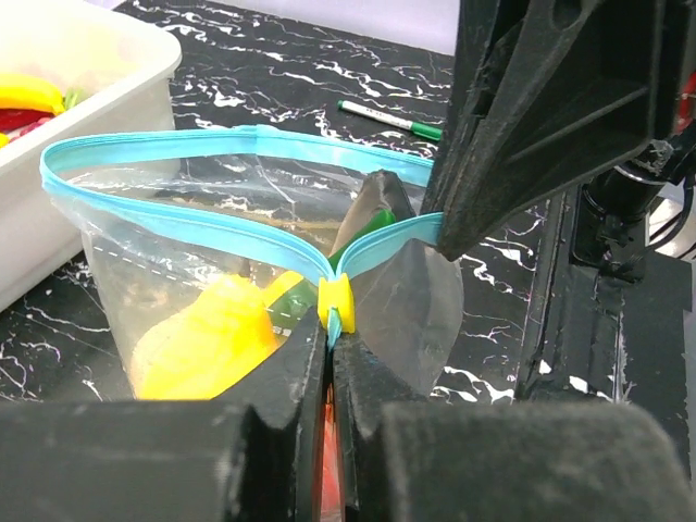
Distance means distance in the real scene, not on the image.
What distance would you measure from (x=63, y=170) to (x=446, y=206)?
152 millimetres

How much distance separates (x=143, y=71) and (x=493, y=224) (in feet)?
1.137

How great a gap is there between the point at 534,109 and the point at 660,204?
475mm

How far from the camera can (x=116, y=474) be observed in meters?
0.031

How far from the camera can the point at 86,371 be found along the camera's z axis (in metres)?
0.373

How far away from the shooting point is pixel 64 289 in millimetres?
418

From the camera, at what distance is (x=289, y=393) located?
0.084 m

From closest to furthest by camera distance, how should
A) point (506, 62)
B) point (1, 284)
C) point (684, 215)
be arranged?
point (506, 62), point (1, 284), point (684, 215)

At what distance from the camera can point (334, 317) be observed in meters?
0.124

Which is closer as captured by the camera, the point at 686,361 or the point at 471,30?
the point at 471,30

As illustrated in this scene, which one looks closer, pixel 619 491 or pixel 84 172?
pixel 619 491

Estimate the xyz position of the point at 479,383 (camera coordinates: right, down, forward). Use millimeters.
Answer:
(107, 101, 387)

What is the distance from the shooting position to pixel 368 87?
2.099 feet

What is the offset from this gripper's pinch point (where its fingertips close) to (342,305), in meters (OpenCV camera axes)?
(0.004, -0.009, -0.024)

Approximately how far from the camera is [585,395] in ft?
1.267

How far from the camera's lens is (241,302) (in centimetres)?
18.8

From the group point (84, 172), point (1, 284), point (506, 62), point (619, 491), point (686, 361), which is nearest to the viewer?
point (619, 491)

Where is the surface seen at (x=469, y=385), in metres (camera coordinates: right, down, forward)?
(0.099, 0.102, 0.386)

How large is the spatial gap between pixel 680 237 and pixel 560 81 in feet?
1.493

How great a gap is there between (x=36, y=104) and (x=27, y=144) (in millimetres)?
248

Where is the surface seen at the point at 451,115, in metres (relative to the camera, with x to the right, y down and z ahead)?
(0.034, -0.048, 0.155)

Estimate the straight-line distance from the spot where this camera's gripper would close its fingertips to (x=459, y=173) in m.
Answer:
0.064

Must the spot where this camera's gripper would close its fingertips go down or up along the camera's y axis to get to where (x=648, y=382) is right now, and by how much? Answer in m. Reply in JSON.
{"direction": "down", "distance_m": 0.081}

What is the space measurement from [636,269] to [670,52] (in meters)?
0.382

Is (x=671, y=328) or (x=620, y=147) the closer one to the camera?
(x=620, y=147)

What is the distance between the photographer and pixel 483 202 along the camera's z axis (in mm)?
153

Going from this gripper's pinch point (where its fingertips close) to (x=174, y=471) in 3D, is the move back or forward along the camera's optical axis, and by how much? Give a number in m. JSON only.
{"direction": "back", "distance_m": 0.116}
